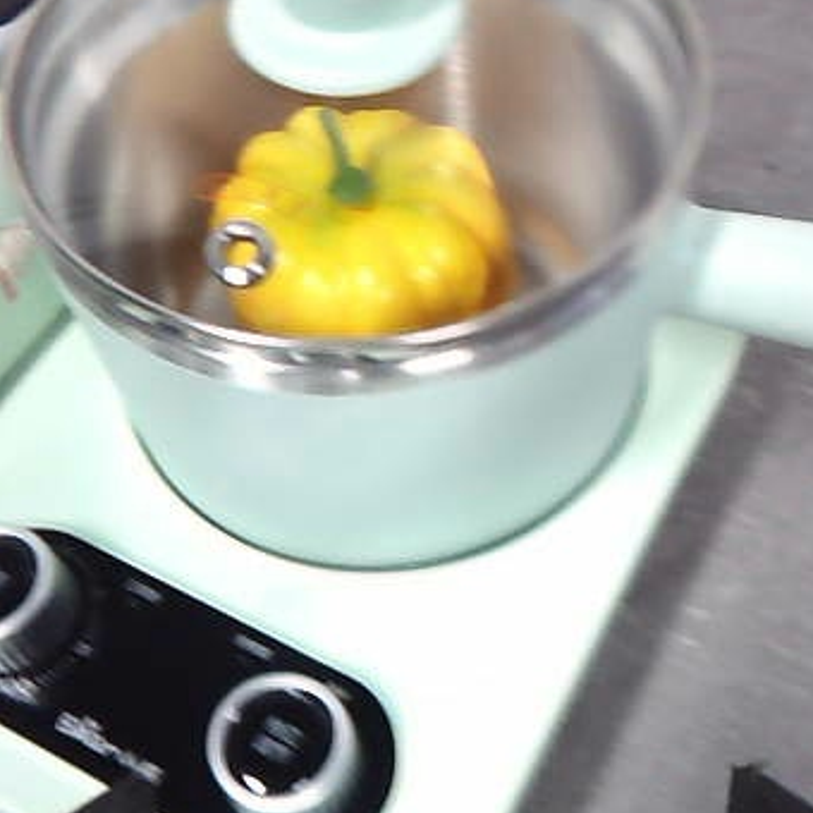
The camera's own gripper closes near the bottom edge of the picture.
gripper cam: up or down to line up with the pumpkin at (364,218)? up
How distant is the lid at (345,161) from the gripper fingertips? 8.0 in
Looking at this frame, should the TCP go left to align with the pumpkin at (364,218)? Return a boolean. true
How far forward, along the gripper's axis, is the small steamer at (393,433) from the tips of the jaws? 4.7 in
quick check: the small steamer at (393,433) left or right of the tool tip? left
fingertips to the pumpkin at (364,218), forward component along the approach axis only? 7.2 in
